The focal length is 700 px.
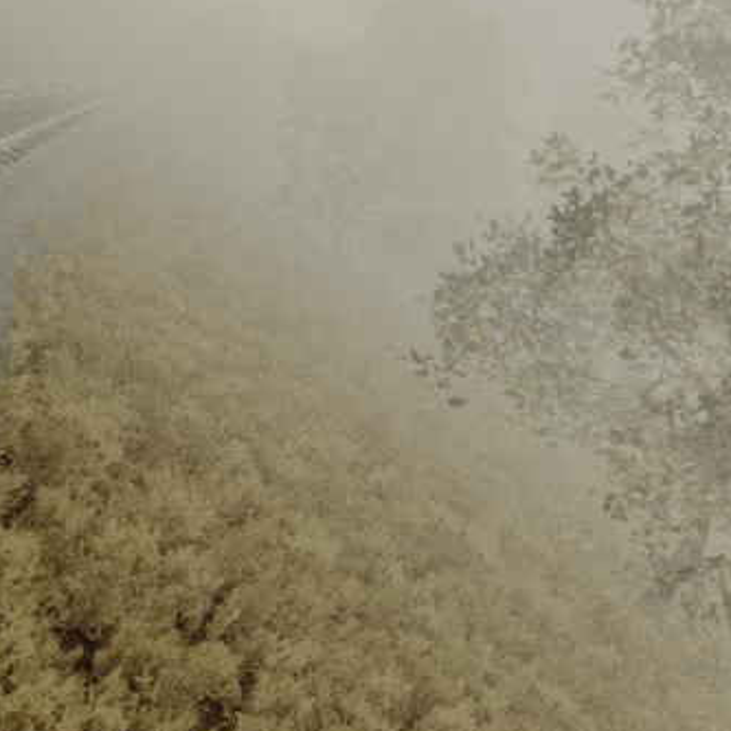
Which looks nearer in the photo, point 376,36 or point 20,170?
point 20,170

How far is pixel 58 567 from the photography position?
23.1 ft

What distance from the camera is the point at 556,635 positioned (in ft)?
34.0

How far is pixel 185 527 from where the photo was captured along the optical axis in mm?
7882

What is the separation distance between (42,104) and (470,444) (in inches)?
957

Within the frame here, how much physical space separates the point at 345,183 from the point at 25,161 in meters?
19.2

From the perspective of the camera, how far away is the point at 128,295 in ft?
45.5

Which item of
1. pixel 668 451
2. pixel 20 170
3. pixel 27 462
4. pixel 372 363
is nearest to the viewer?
pixel 27 462

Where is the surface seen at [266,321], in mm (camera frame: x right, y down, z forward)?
(-2277, -1175, 17529)

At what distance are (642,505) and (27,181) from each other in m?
15.0

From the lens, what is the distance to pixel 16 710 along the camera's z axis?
493 centimetres

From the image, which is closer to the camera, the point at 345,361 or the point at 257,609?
the point at 257,609

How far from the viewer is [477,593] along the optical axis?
10300 mm

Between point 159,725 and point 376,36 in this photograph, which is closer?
point 159,725

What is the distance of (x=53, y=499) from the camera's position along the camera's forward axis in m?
7.14

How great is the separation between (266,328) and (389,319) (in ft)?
45.4

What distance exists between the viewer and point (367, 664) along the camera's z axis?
7.80 m

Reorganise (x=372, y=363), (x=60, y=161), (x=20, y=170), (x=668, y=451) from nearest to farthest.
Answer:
(x=668, y=451)
(x=20, y=170)
(x=372, y=363)
(x=60, y=161)

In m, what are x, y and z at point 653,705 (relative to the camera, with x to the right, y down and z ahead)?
(3.94, 4.49, 9.97)

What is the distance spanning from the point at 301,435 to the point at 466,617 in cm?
402
